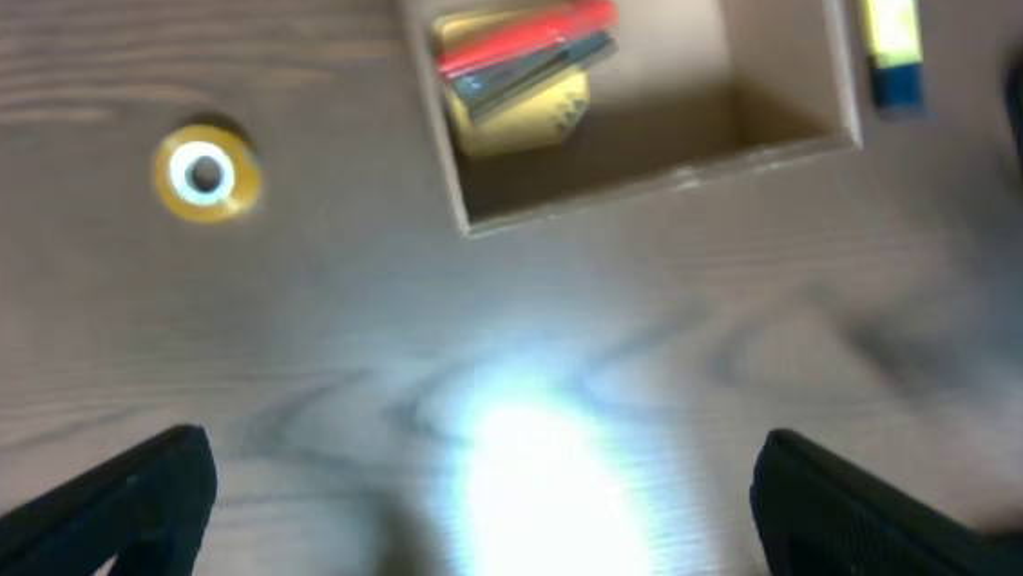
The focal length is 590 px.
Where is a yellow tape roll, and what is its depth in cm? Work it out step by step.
Pixel: (207, 171)
Edge pixels: (152, 172), (259, 172)
Span in pixels = 259 - 152 = 107 px
True span ~ 5.9 cm
Depth = focal length * true span / span in pixels = 590 * 5.9 / 107 = 32.5 cm
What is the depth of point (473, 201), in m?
0.365
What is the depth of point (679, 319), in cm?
38.1
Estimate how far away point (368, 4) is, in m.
0.350
